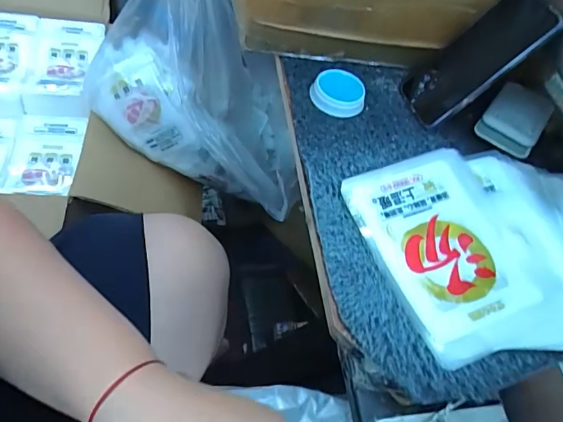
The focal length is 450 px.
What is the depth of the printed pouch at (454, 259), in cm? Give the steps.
Edge pixels: (391, 164), (494, 350)
Physical size ~ 19.4 cm
Size in the image = sqrt((494 - 391)**2 + (350 - 164)**2) = 213 px
Distance from the camera = focal length * physical size / size in the image = 450 * 19.4 / 213 = 41.0 cm
